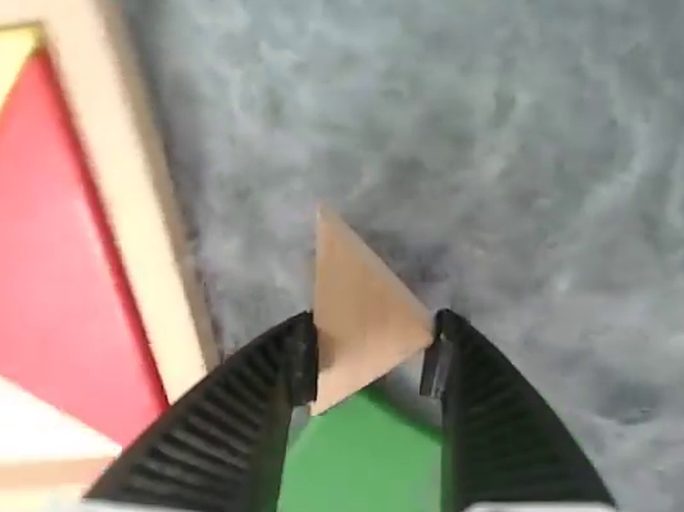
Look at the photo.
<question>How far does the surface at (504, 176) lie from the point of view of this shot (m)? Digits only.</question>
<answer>0.110</answer>
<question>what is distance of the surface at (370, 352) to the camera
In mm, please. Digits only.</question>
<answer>115</answer>
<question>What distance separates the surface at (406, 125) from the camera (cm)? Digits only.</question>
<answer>10.7</answer>
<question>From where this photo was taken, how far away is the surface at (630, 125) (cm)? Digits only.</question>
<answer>10.4</answer>
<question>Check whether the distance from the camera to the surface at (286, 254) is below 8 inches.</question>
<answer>yep</answer>
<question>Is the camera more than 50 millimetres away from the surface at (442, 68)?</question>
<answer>yep</answer>
